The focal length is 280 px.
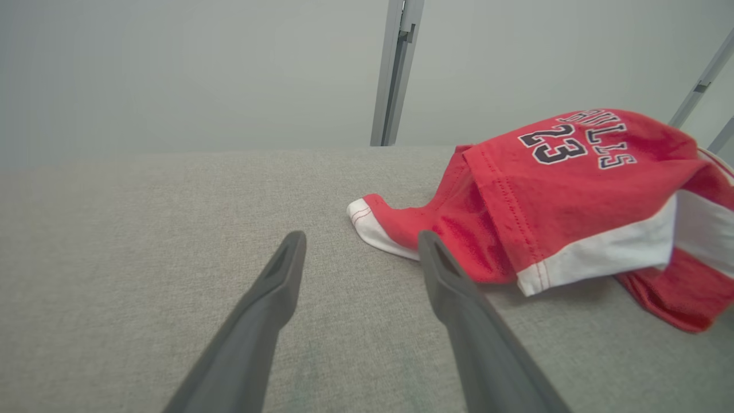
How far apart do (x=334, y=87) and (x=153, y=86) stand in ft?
1.12

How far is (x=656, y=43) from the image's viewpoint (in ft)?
2.35

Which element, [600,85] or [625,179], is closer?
[625,179]

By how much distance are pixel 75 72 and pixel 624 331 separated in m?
0.80

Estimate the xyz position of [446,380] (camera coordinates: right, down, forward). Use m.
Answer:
(0.039, 0.088, 0.139)

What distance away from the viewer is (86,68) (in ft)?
1.55

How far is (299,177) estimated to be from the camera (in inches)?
11.22

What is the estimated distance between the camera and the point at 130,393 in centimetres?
11.8

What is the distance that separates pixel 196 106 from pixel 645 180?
0.66 m

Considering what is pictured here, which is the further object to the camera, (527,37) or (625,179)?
(527,37)

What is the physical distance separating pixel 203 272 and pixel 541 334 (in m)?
0.20

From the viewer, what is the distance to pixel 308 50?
551 millimetres

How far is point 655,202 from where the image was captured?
152mm

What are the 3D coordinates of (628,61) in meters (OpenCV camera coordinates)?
(0.709, -0.379, 0.733)

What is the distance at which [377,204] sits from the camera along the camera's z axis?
0.709 feet

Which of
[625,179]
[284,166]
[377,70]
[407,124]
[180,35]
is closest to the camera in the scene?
[625,179]

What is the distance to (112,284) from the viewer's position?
160 mm
